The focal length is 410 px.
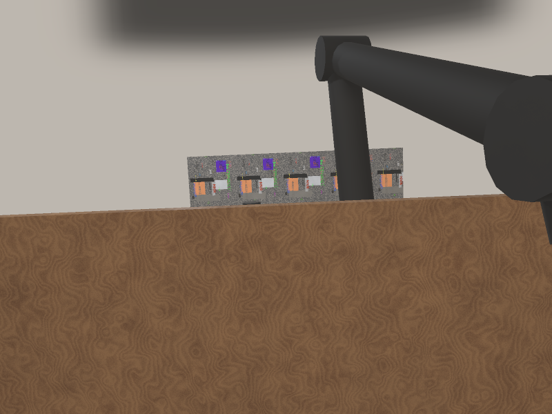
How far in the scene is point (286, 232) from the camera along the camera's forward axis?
0.445 metres

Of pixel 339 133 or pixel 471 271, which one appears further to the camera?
pixel 339 133

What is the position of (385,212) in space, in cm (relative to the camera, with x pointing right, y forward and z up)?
(11.9, 44.2, -0.6)

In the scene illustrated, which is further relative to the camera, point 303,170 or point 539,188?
point 303,170

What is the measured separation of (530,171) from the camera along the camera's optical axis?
0.271 metres

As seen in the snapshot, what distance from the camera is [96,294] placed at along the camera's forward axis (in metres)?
0.455

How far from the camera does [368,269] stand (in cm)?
45.0

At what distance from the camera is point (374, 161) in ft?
5.932

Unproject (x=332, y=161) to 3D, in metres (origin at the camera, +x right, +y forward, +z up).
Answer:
(0.251, 1.809, 0.201)

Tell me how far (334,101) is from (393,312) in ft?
1.485

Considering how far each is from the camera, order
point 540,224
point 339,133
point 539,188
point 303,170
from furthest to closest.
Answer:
point 303,170 > point 339,133 > point 540,224 > point 539,188

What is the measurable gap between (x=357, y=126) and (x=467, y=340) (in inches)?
16.86

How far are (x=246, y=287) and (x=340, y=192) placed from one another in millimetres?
366

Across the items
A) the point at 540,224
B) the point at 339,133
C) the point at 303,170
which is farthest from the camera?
the point at 303,170

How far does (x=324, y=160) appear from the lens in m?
1.808

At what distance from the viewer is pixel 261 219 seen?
1.454 feet

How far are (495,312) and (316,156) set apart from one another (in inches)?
54.91

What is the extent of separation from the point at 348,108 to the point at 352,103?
0.044ft

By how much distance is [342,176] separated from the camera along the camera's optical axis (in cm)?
75.7

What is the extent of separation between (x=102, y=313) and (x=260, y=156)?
1.398 metres

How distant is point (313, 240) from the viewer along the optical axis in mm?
446

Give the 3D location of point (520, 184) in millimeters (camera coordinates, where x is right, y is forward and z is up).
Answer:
(169, 281, 16)
